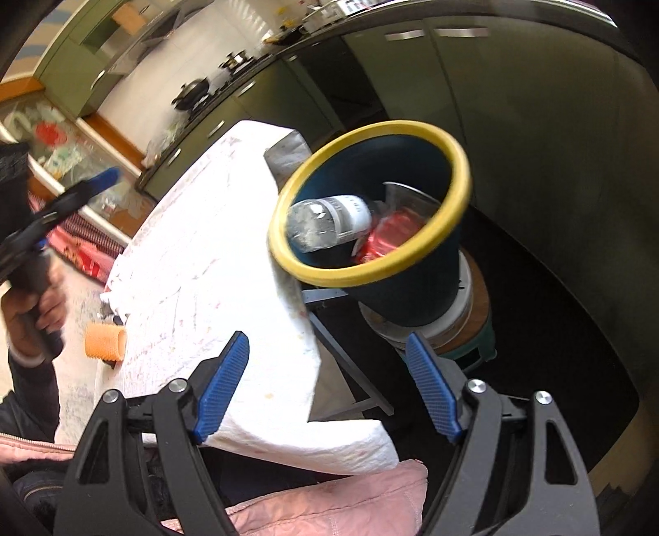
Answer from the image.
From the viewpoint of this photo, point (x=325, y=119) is 151.9 centimeters away.
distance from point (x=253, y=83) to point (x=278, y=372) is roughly 164.9 centimeters
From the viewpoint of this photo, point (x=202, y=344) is 19.0 centimeters away.
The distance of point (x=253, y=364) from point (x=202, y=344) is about 5.1 centimeters.
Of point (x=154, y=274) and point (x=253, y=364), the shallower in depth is point (x=253, y=364).
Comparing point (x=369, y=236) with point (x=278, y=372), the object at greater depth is point (x=369, y=236).
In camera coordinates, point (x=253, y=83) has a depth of 120.5 centimeters.
